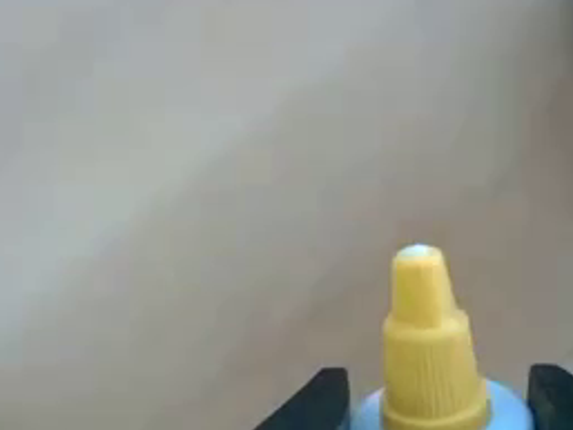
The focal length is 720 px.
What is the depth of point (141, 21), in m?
0.19
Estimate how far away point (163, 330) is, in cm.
19.4
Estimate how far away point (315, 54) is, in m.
0.19
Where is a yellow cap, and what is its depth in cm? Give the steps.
Position in the image: (435, 386)
Edge pixels: (384, 345), (471, 345)
Size in the image = 471 - 384 = 87 px
Physical size ~ 1.1 cm
Distance from the camera = focal length * physical size / size in the image = 720 * 1.1 / 87 = 9.1 cm
